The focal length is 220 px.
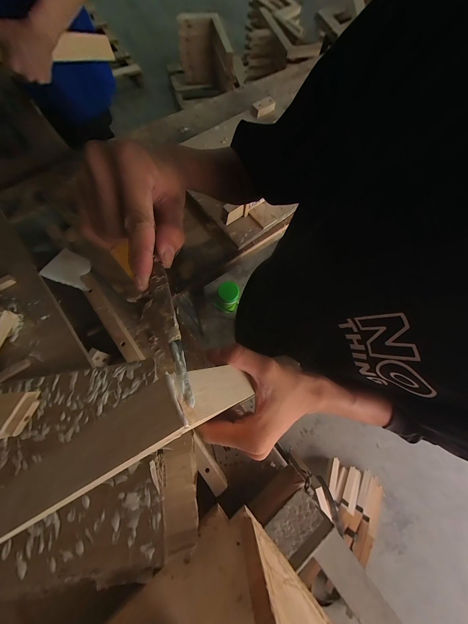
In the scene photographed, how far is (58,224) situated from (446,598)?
232.1 centimetres

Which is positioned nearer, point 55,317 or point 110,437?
point 110,437

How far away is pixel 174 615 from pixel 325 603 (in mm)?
1364

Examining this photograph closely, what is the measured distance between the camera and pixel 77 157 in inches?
25.41

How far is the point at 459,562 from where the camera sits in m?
1.193

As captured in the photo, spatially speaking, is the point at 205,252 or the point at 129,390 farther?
the point at 205,252

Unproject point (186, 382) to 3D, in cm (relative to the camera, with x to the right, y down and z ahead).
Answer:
(-2.7, 3.9, 12.5)

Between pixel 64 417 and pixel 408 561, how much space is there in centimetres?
183.3

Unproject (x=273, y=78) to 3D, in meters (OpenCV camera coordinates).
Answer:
(0.175, -1.051, 1.006)

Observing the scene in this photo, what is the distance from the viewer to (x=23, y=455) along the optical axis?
0.369 metres

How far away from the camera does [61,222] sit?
606 millimetres

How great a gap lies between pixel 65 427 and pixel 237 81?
284.0 centimetres

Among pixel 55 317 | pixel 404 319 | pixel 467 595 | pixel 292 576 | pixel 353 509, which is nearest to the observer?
pixel 404 319

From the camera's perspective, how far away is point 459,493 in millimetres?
1332

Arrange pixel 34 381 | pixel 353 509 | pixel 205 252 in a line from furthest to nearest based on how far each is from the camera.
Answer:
pixel 353 509, pixel 205 252, pixel 34 381

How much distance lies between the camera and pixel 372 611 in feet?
1.617

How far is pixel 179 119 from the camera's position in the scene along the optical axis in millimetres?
819

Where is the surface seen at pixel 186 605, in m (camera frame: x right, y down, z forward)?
(-0.066, 0.410, 0.313)

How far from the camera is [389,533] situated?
1.230 meters

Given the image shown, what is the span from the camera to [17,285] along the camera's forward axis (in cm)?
48.1

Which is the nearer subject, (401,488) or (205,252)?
(205,252)

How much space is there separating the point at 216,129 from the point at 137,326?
27.95 inches

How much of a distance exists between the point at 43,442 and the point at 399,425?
542mm
